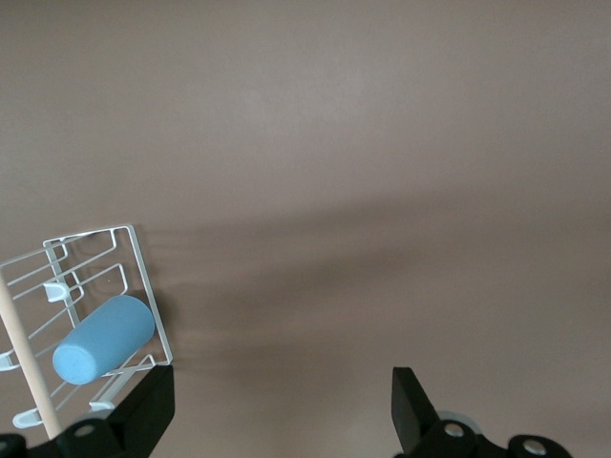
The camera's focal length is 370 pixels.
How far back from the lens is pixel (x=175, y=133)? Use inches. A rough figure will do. Roughly 20 inches from the viewpoint.
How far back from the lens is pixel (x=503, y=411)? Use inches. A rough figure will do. Roughly 24 inches from the viewpoint.
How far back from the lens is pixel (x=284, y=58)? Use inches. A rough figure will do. Roughly 19 inches from the viewpoint.
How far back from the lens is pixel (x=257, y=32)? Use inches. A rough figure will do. Roughly 19 inches from the viewpoint.
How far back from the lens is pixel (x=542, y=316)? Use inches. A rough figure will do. Roughly 22 inches from the viewpoint.
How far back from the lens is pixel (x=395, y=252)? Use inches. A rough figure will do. Roughly 21 inches from the viewpoint.
